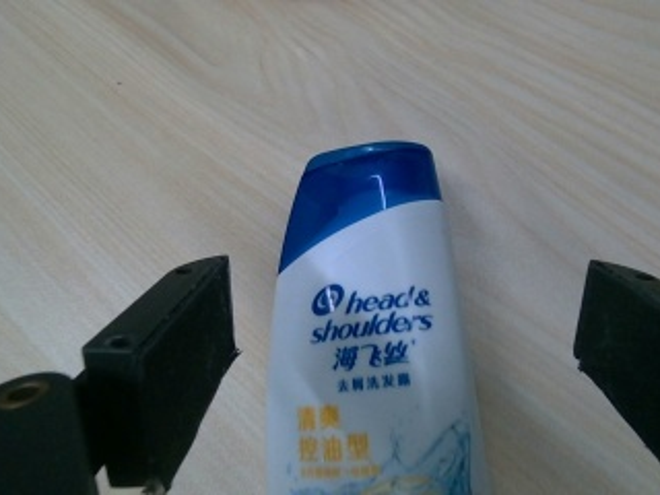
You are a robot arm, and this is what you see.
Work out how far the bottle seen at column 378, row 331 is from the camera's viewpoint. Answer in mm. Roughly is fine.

116

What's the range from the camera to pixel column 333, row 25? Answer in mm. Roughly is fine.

190

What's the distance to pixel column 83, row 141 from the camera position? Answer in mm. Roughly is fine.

190

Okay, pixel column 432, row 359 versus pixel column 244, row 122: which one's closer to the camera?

pixel column 432, row 359

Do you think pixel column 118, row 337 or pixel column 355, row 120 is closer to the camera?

pixel column 118, row 337

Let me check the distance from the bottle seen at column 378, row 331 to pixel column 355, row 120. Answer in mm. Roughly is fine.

93

